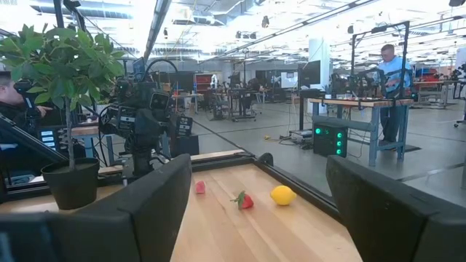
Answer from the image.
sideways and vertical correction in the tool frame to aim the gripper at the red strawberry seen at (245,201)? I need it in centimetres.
1.5 right / 27.7 down

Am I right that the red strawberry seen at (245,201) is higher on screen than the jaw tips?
no

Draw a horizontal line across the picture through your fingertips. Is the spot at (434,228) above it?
no

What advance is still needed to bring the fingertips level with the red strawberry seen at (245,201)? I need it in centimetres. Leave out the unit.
34.4

